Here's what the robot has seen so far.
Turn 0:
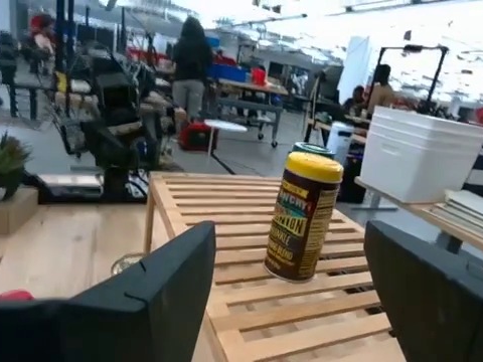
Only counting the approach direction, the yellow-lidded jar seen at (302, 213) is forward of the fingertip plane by 14.5 cm.
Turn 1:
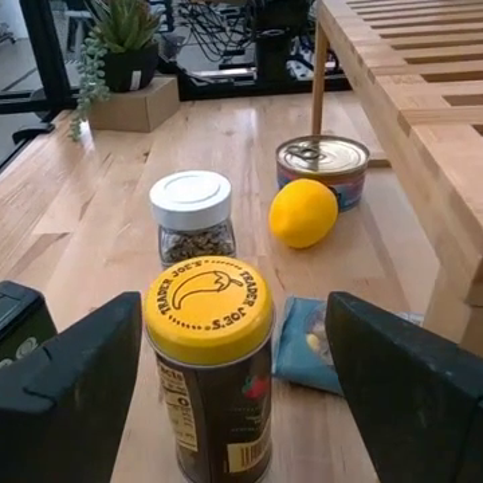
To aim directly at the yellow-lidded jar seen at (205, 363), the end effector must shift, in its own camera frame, down.
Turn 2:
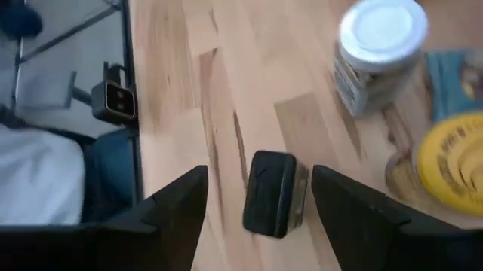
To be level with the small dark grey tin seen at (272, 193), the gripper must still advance 4.6 cm.
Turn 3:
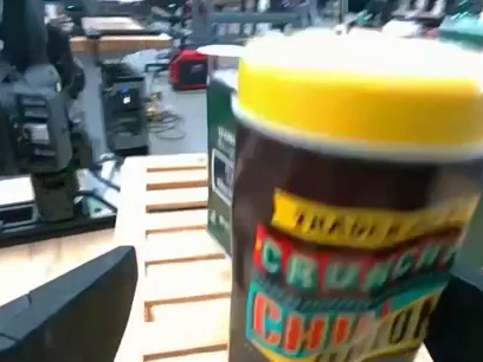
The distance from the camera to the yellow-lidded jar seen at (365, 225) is 6.2 cm.
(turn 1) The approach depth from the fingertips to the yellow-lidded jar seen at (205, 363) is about 3.2 cm.
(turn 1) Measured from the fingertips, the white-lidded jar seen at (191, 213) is 11.8 cm away.
